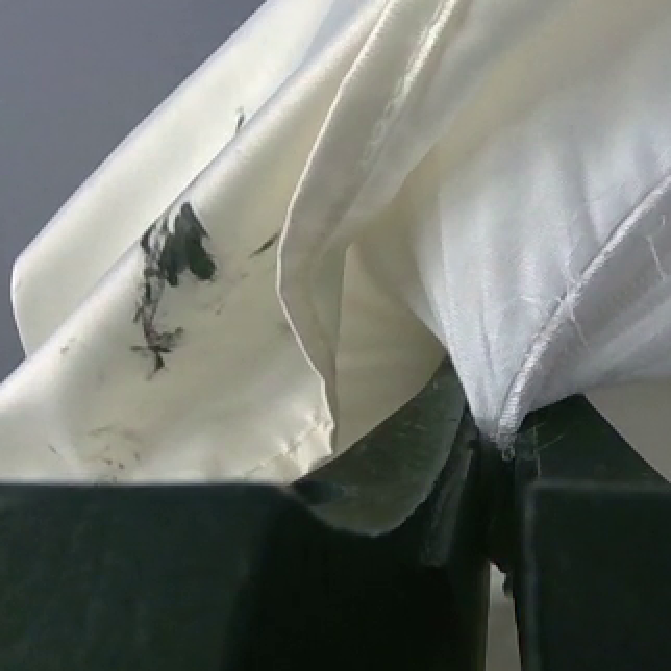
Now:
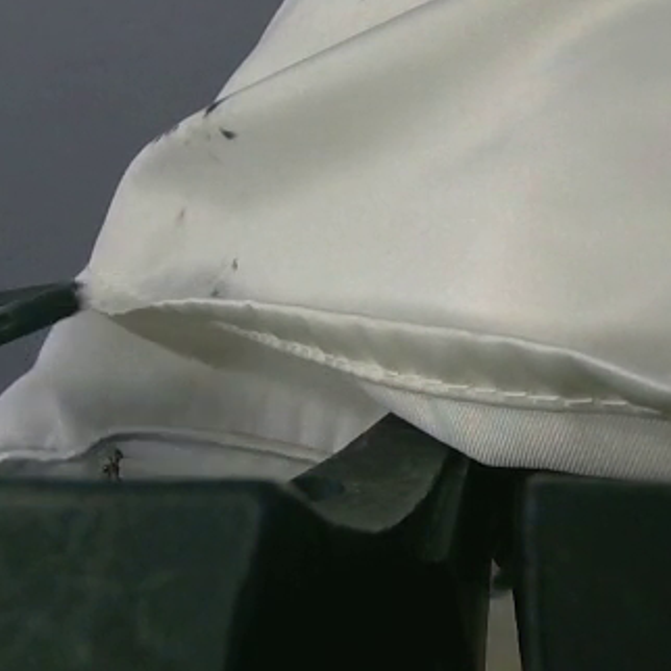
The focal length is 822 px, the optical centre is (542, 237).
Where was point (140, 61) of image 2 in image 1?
hidden
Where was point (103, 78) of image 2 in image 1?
hidden
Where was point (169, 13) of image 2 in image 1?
hidden
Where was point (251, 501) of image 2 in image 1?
on the gripper
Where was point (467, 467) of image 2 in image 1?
on the gripper
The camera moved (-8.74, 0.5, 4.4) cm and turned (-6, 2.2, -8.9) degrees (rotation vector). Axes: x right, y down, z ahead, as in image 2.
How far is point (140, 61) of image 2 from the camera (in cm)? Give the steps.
Match in image 1: hidden, so can't triangulate
Depth: about 70.2 cm
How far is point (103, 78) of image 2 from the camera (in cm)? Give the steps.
Match in image 1: hidden, so can't triangulate
Depth: about 67.8 cm
